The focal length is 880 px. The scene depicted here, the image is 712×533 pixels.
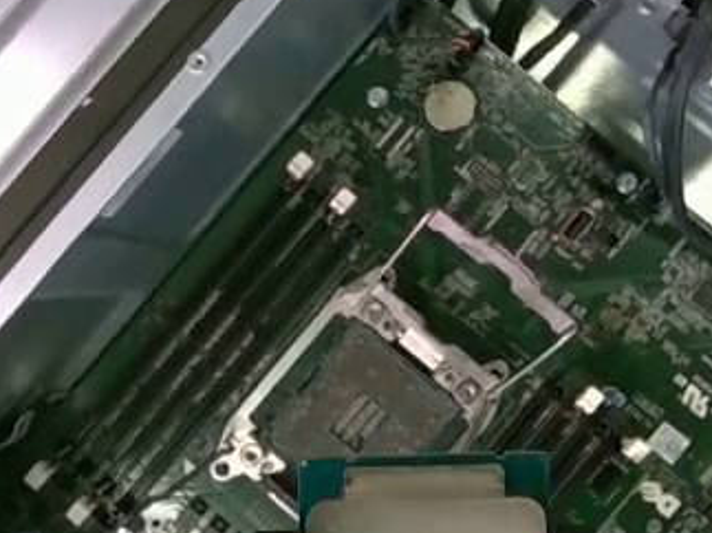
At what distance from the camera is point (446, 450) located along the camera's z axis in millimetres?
330

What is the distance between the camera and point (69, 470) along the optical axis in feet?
1.075

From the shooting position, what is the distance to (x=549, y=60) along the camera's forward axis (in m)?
0.348

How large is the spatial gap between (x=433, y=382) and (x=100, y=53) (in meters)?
0.191

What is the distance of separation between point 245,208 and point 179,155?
89mm

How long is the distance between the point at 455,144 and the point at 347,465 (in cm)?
19.8

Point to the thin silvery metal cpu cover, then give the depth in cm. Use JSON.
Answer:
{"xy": [514, 276], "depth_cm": 33.1}

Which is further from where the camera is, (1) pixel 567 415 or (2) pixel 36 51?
(2) pixel 36 51

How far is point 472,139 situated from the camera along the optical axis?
1.095 ft

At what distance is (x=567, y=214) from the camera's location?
0.331 m

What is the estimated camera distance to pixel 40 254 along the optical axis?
18.7cm

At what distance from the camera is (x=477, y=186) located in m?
0.333

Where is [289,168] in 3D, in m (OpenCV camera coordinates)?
(-0.024, -0.036, 0.317)

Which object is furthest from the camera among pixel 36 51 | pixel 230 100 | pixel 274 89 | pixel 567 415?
pixel 36 51

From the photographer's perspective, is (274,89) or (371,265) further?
(371,265)

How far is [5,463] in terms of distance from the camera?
33.7 centimetres

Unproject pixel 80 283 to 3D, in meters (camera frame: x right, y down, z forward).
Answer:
(-0.080, 0.005, 0.257)

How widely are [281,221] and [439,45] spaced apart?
9.1cm
